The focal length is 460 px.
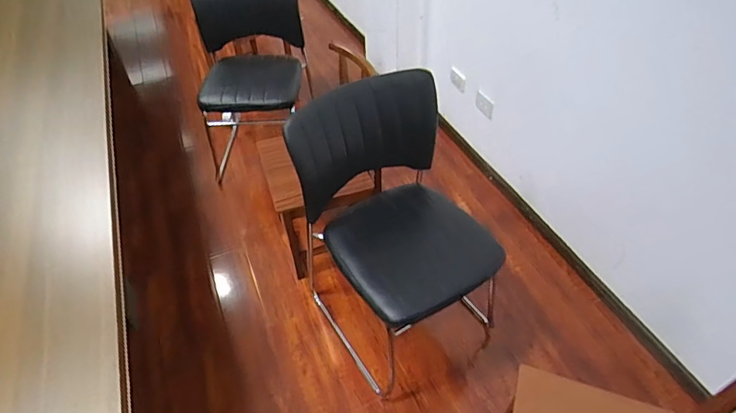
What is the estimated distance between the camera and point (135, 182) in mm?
2100

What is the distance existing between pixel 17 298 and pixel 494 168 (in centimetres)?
162.2

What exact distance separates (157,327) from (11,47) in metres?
1.036

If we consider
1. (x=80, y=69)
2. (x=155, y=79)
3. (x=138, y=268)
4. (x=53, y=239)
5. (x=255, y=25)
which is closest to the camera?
(x=53, y=239)

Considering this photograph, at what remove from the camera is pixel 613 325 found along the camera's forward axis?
1.468m

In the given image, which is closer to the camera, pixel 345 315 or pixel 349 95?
pixel 349 95

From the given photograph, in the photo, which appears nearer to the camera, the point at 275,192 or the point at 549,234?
the point at 275,192

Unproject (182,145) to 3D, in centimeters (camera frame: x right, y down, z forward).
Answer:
(-92.2, -30.6, 228.2)

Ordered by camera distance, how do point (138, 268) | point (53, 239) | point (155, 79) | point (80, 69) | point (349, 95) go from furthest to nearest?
point (155, 79), point (138, 268), point (80, 69), point (349, 95), point (53, 239)

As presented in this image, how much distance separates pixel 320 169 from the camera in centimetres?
123.0

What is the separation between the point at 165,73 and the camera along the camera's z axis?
2.555 metres

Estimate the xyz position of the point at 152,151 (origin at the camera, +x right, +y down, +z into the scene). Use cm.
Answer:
(-104.7, -27.0, 223.9)

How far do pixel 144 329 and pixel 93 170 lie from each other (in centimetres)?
75.2

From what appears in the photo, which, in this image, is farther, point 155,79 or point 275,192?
point 155,79

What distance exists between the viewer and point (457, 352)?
1452 millimetres

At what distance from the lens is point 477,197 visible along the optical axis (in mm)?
2005

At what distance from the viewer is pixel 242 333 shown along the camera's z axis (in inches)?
61.16

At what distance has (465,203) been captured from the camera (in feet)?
6.731

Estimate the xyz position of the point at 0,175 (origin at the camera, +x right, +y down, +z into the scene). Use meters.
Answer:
(-0.873, -0.073, 1.097)

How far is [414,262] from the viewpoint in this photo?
1.183 meters

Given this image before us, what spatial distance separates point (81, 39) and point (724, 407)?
1.993 meters

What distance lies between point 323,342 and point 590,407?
2.689 ft

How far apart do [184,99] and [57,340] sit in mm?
1920
